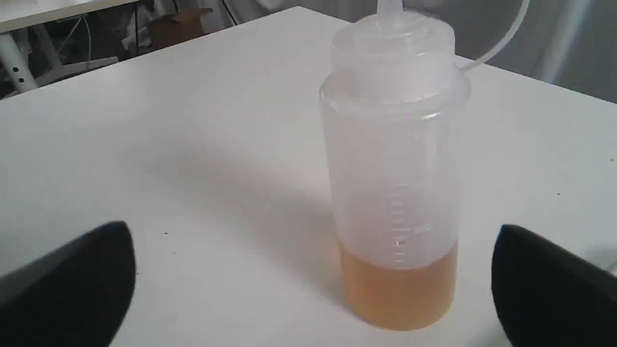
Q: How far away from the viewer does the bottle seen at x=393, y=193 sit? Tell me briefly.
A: The distance between the lens and the bottle seen at x=393, y=193 is 20.6cm.
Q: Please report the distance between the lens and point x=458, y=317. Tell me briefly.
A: The distance between the lens and point x=458, y=317 is 26.7cm.
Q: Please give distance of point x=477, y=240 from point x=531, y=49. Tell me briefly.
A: distance from point x=477, y=240 to point x=531, y=49 is roughly 89.1cm
